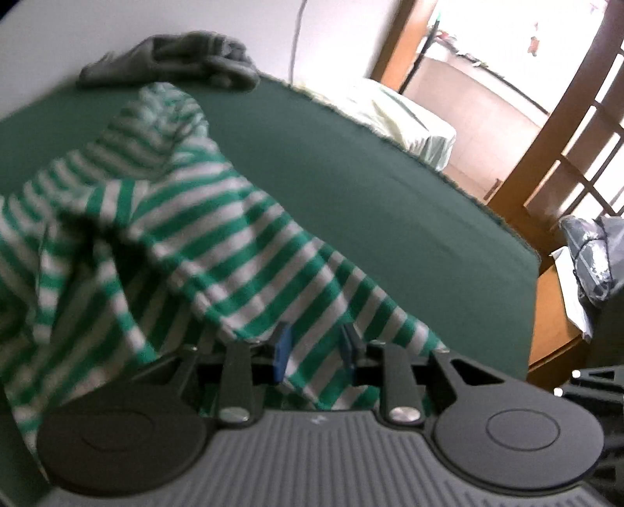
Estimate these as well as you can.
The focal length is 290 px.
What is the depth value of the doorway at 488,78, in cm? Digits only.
177.8
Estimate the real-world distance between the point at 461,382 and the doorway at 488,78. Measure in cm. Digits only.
266.6
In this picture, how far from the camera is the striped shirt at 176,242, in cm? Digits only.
16.1
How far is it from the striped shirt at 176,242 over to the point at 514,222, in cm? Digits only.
161.4
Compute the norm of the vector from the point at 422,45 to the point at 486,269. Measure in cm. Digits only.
162.9
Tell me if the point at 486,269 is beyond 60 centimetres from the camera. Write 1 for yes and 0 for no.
0
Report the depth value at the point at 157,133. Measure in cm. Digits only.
20.6
